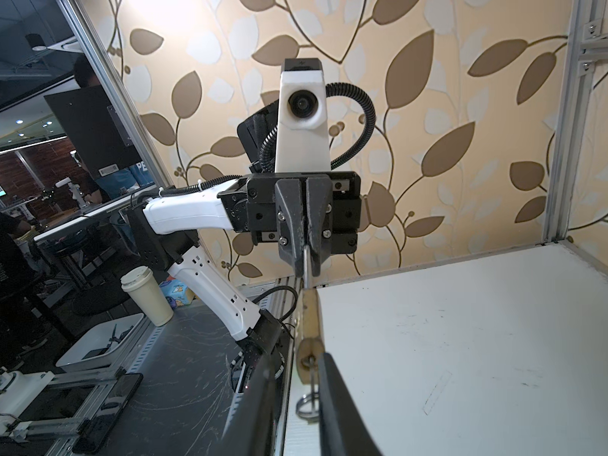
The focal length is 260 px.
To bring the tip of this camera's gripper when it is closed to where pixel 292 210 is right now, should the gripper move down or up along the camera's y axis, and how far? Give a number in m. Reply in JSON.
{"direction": "up", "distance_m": 0.060}

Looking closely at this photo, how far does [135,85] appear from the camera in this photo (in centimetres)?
63.9

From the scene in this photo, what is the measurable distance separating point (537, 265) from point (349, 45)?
673 millimetres

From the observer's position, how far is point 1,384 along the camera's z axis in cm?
68.1

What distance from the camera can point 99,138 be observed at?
74.1 centimetres

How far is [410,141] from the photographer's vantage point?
2.158 feet

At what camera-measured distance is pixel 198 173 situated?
2.416ft

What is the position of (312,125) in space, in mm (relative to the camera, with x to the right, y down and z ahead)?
(6, -73, 192)

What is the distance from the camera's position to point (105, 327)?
1.300m

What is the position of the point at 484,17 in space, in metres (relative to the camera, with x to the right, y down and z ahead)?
(0.377, -0.415, 0.537)

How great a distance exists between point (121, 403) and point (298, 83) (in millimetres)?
818

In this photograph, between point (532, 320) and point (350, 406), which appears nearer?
point (350, 406)

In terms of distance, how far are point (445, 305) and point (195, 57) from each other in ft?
2.693

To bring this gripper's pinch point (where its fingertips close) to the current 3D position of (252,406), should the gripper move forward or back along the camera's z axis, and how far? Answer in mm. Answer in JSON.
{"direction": "back", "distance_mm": 27}

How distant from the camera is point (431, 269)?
29.04 inches

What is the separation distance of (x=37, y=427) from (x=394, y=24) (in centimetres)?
123.7

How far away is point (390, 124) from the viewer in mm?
642

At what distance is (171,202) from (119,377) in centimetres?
62.9

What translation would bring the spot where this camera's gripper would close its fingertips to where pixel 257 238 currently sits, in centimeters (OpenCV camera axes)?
(-4.2, -3.9, 15.5)

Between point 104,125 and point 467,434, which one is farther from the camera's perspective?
point 104,125

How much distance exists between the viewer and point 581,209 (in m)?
0.647

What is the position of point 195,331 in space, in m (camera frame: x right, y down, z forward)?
(-0.338, 0.300, 0.787)

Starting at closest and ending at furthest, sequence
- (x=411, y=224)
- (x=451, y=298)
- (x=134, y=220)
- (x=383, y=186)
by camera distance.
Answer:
(x=134, y=220) < (x=451, y=298) < (x=383, y=186) < (x=411, y=224)

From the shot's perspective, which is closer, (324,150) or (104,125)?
(324,150)

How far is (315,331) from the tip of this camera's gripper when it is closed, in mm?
14

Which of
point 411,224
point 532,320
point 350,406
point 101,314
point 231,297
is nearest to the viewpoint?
point 350,406

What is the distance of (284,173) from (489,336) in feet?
1.850
